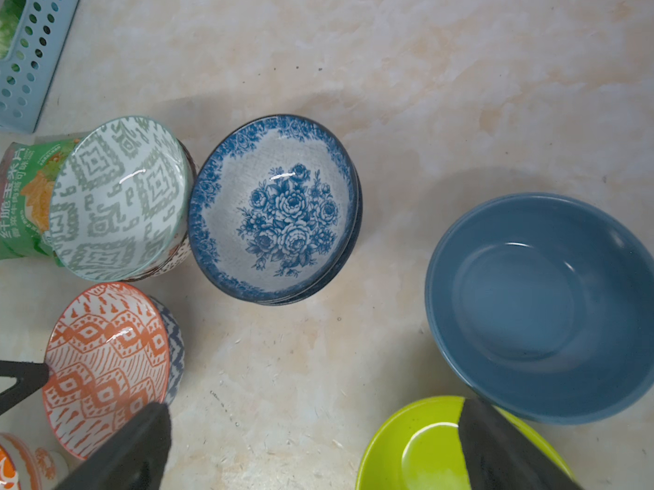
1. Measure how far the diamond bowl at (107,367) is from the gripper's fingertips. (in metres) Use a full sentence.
The diamond bowl at (107,367) is located 0.225 m from the end effector's fingertips.
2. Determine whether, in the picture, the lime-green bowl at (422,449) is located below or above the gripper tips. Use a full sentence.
In the picture, the lime-green bowl at (422,449) is below the gripper tips.
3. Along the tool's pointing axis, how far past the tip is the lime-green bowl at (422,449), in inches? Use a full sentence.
The gripper's remaining advance to be level with the lime-green bowl at (422,449) is 2.2 in.
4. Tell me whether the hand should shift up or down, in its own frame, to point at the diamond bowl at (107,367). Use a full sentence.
In the gripper's own frame, the vertical direction toward the diamond bowl at (107,367) is down.
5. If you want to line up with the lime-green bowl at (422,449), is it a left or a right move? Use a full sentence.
To bring the tool in line with the lime-green bowl at (422,449), nudge it right.
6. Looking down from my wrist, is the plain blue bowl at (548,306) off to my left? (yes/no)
No.
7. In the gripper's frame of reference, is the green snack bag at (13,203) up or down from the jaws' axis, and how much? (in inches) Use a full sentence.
The up/down offset of the green snack bag at (13,203) from the tool axis, in the gripper's own frame, is 1.2 in down.
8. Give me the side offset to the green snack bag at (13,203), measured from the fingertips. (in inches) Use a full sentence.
The off-center distance of the green snack bag at (13,203) from the gripper centerline is 11.3 in left.
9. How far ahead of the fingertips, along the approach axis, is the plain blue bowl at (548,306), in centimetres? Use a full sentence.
The gripper's remaining advance to be level with the plain blue bowl at (548,306) is 9.5 cm.
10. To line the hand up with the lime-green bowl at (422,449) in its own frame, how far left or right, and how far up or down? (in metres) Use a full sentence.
The alignment correction needed for the lime-green bowl at (422,449) in the tool frame is 0.070 m right and 0.121 m down.
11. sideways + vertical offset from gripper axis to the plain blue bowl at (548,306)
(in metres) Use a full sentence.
To center the plain blue bowl at (548,306) on the tool axis, the gripper moves 0.150 m right and 0.046 m down.
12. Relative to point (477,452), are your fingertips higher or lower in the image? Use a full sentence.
The fingertips are higher in the image.
